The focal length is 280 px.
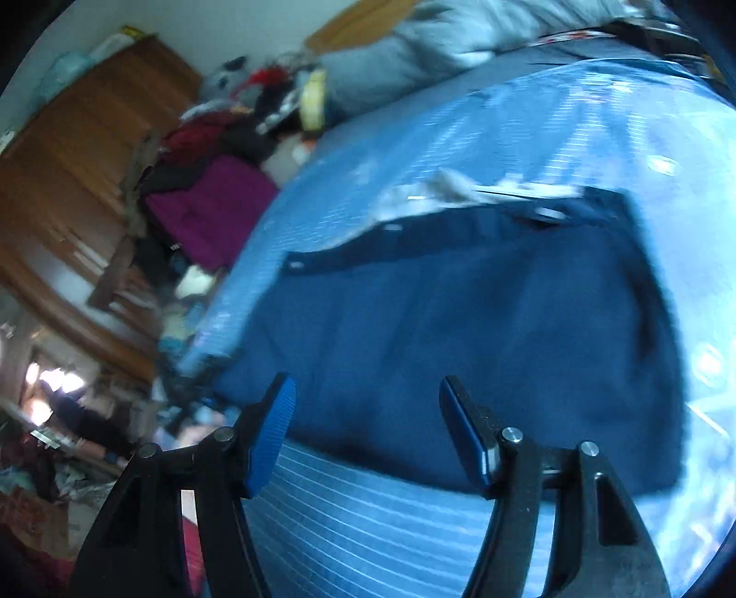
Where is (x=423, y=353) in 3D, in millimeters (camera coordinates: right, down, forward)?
(45, 37, 220)

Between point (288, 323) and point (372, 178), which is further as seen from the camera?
point (372, 178)

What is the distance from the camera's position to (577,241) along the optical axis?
0.190m

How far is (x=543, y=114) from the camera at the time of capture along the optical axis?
35.2 centimetres

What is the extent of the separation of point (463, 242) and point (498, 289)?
82 millimetres

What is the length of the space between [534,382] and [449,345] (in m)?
0.076

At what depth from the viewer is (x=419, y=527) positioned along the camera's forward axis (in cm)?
15.1

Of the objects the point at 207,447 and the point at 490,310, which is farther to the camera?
the point at 490,310

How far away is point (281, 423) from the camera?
9.4 cm

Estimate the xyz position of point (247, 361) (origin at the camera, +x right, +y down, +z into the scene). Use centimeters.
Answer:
(-18.3, 8.3, 40.0)

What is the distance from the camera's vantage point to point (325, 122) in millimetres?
1113

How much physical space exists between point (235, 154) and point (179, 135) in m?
0.314

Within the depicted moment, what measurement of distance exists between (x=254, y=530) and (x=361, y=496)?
0.150m

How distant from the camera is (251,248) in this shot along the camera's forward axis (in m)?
0.787

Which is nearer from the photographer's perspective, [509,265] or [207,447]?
[207,447]

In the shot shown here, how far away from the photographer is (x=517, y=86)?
45.0 centimetres

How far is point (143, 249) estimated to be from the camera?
0.939 metres
